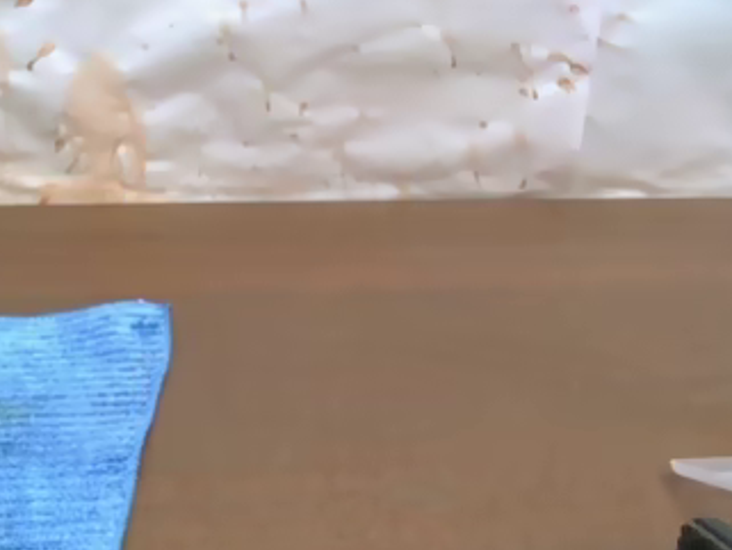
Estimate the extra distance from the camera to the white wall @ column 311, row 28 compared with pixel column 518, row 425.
17.9 centimetres
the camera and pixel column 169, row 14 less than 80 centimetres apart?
yes
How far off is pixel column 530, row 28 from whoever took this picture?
58.6 centimetres
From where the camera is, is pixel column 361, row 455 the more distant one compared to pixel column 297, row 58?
no
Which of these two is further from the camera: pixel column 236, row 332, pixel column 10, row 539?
pixel column 236, row 332
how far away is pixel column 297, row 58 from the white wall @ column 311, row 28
2.4 centimetres
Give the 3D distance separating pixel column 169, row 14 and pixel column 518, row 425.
38.6 centimetres
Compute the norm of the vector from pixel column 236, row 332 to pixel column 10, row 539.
18.3 centimetres
